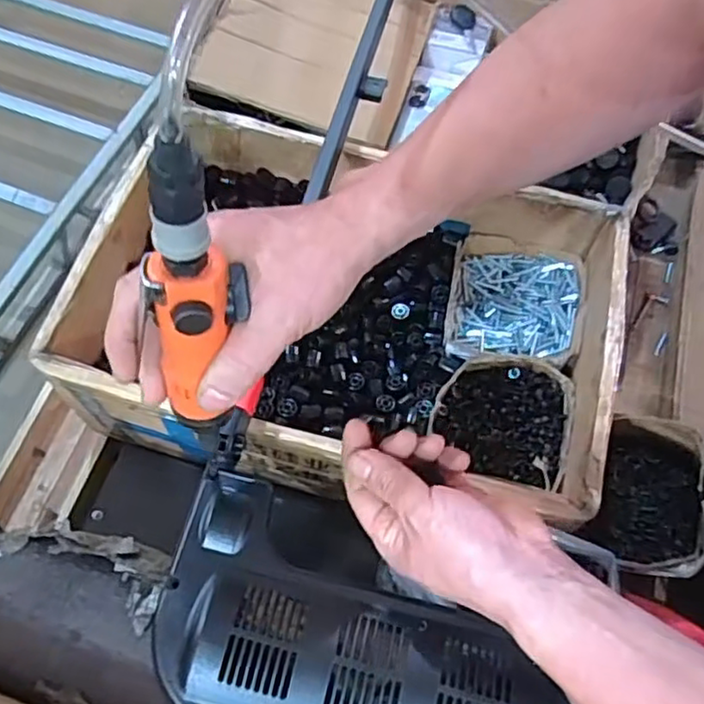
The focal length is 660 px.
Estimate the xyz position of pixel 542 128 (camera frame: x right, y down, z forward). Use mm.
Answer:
(108, -126, 374)

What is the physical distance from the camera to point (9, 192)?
1.61 meters

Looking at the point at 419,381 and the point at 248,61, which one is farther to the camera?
the point at 248,61

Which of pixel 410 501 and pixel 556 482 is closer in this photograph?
pixel 410 501

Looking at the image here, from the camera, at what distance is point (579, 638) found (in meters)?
0.36

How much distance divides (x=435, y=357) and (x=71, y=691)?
46.3cm

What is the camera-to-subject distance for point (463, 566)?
0.39 meters

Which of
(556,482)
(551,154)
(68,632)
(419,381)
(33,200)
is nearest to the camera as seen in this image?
(551,154)

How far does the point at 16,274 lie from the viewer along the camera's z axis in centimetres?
154.5

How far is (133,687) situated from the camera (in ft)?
1.58

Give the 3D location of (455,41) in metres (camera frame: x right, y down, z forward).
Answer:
(0.142, -0.426, 0.907)

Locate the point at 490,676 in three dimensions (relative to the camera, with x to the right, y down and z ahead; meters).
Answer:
(0.091, 0.212, 0.431)

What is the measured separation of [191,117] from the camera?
74.3 cm

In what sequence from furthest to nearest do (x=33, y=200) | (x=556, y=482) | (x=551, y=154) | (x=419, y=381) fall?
(x=33, y=200)
(x=419, y=381)
(x=556, y=482)
(x=551, y=154)

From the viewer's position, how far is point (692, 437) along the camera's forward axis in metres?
0.71

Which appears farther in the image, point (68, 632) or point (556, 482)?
point (556, 482)

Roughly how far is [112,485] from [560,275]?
571mm

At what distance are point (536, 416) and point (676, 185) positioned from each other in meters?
0.51

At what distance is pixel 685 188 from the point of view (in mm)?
977

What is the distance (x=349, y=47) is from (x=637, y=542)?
0.70m

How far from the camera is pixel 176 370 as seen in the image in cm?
36.0

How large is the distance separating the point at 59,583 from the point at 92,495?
24.2 centimetres

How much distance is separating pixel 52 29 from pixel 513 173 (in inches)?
81.20
